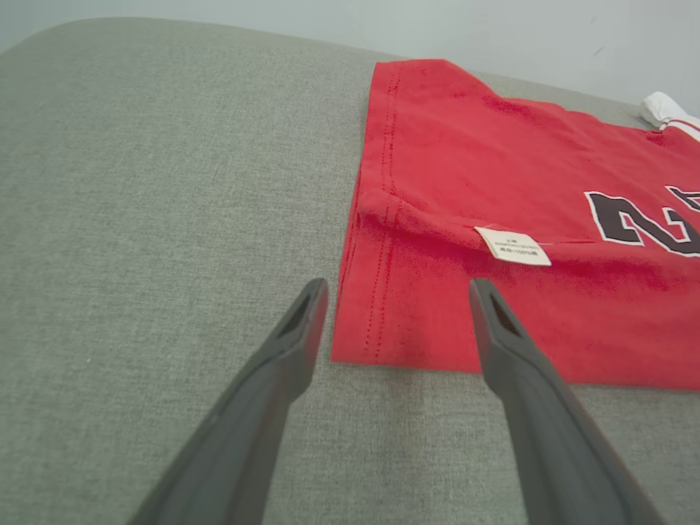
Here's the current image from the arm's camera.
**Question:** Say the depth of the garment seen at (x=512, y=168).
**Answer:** ~0.21 metres

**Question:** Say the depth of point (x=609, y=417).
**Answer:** ~0.14 metres

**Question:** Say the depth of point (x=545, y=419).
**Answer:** ~0.06 metres

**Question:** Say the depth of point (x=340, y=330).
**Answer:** ~0.14 metres

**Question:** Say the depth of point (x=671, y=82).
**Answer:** ~0.48 metres

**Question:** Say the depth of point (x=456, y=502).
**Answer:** ~0.12 metres

